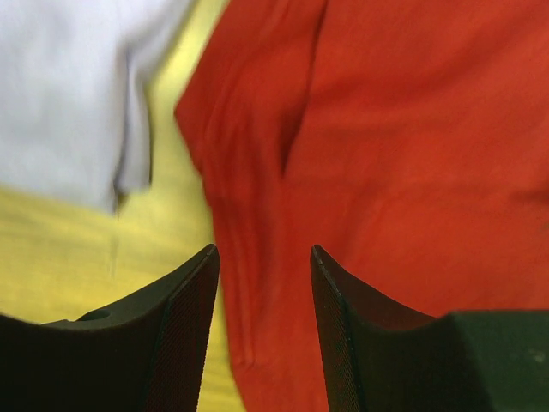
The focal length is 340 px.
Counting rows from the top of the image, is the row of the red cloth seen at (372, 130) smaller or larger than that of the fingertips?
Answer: smaller
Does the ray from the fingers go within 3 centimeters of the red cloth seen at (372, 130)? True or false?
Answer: false
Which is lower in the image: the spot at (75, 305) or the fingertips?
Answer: the spot at (75, 305)
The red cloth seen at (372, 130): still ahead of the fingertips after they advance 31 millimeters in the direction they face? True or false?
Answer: true
